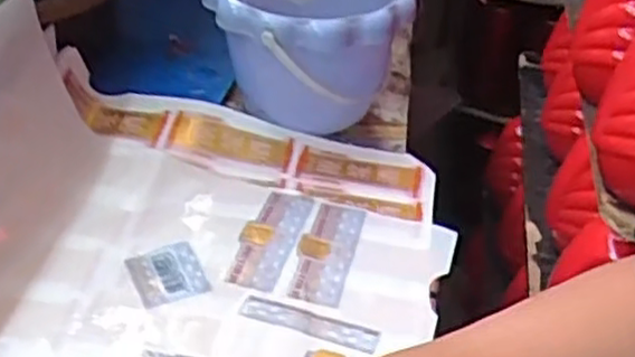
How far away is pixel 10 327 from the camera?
1.541 ft

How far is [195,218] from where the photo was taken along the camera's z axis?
565 millimetres

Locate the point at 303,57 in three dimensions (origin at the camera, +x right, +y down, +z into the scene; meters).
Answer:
(-0.010, -0.086, 0.577)

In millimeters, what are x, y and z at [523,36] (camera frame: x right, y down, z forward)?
(347, -239, 1353)

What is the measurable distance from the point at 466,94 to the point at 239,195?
970mm

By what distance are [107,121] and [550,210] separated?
46.7 centimetres

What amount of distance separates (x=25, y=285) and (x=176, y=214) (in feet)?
0.377

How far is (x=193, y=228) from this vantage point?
0.553 metres

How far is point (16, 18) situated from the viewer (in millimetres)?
527

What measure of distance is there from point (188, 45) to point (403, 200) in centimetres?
28.2

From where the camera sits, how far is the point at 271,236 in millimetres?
550

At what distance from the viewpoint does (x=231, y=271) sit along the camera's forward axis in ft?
1.710

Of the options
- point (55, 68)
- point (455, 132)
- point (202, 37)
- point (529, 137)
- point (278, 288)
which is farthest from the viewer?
point (455, 132)

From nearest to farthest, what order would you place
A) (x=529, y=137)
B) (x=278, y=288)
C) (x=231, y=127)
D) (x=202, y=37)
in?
(x=278, y=288), (x=231, y=127), (x=202, y=37), (x=529, y=137)

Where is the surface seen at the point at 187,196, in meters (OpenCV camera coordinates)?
(-0.094, 0.013, 0.585)

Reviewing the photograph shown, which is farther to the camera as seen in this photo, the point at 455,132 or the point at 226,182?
the point at 455,132

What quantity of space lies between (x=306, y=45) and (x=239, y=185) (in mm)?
116

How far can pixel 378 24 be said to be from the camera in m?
0.584

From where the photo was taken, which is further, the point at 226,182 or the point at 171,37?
the point at 171,37

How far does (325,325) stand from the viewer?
489 mm

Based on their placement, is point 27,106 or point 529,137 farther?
point 529,137

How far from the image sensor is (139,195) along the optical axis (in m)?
0.571

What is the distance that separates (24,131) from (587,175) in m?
0.514
